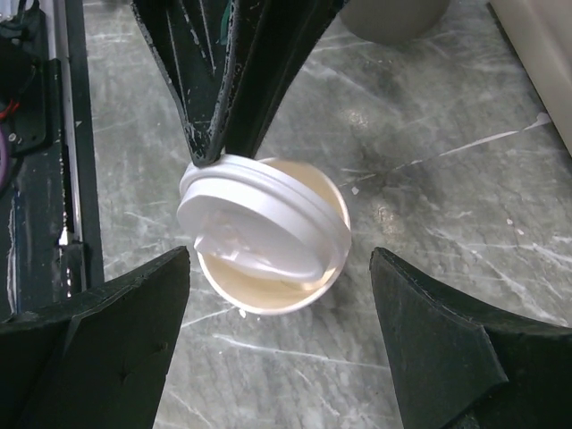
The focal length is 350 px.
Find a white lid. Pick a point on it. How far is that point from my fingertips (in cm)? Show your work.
Where the fingertips would meet: pixel (280, 256), depth ≈ 14.9 cm
White lid: pixel (247, 214), depth ≈ 14.5 cm
Forward = object depth - fingertip depth = 14.5 - 14.9 = -0.4 cm
Right of the fingertips ≈ -1.3 cm
Down from the fingertips ≈ -1.8 cm
Total distance = √(forward² + right² + down²) = √((-0.4)² + (-1.3)² + (-1.8)²) = 2.3 cm
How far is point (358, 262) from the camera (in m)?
0.29
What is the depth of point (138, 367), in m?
0.10
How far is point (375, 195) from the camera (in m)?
0.30
